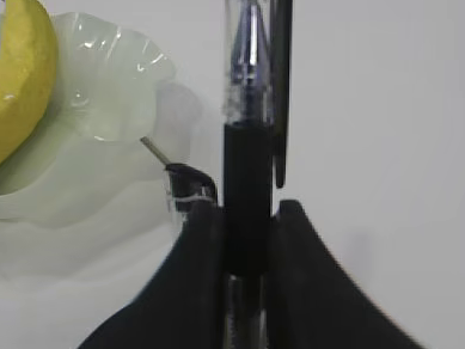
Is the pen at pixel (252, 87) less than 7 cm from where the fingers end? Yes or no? yes
